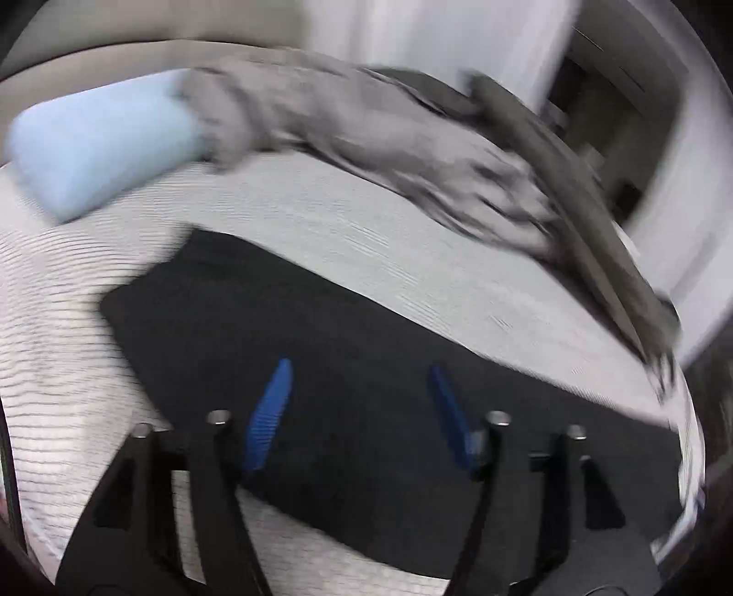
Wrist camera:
camera-nearest of the point at (455,178) and the point at (505,494): the point at (505,494)
sensor-to-point at (572,246) distance: 51 centimeters
3D dist the point at (544,173) to the point at (540,204): 10 centimeters
